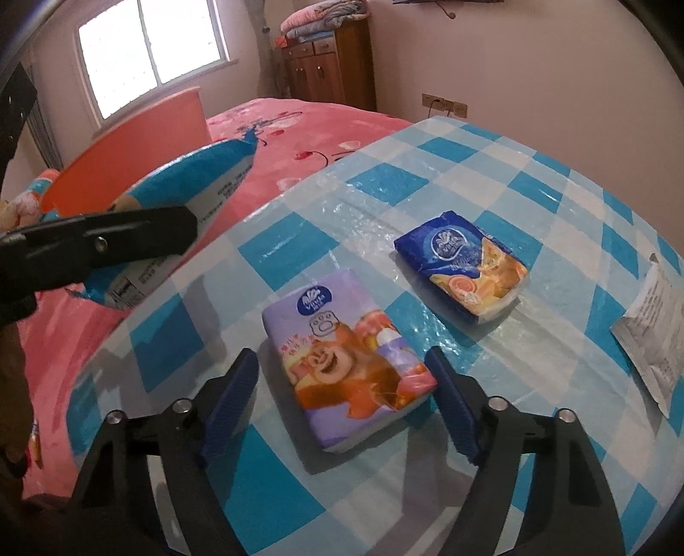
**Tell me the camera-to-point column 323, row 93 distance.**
It's about 66.5 in away.

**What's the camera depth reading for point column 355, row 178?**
9.1 in from the camera.

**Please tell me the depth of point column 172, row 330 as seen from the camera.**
Roughly 5.9 in from the viewpoint.

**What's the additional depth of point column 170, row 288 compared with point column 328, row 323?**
About 2.3 in further away.

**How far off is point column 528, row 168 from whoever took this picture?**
Maybe 9.1 in.

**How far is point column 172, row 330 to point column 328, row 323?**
approx 4.6 in

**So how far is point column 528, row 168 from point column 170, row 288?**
About 15.0 in.

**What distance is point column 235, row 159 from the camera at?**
Its depth is about 3.4 in.

